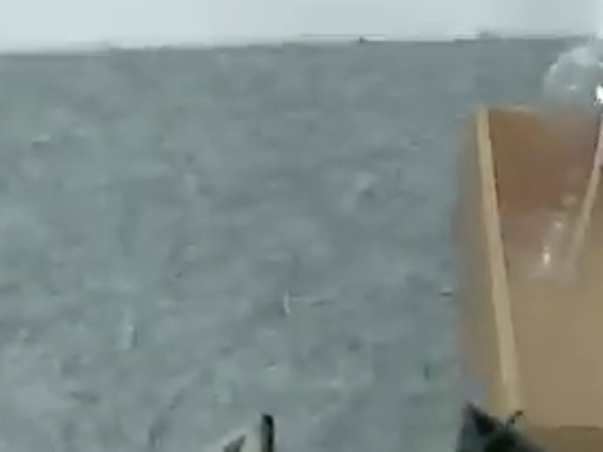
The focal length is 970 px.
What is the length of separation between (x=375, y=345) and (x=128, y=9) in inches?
10.46

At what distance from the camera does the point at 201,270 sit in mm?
392

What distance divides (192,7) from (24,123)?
0.451 ft

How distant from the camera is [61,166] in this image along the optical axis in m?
0.430

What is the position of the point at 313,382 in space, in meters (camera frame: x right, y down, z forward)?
(0.004, 0.058, 0.356)

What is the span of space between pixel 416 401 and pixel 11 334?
14.9 centimetres

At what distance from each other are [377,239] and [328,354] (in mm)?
66

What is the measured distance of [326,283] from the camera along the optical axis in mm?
390

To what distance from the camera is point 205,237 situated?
40.6 cm

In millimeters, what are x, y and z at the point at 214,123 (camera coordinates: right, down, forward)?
(-40, -47, 457)

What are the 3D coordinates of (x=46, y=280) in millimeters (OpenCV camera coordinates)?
(-97, 21, 382)

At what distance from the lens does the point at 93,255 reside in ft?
1.292

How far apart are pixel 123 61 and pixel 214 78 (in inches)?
1.68

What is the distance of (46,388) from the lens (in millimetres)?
348

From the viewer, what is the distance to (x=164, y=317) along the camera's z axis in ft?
1.224

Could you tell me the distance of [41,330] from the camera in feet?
1.197

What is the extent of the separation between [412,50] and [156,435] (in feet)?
0.847

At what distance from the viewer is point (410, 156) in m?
0.451
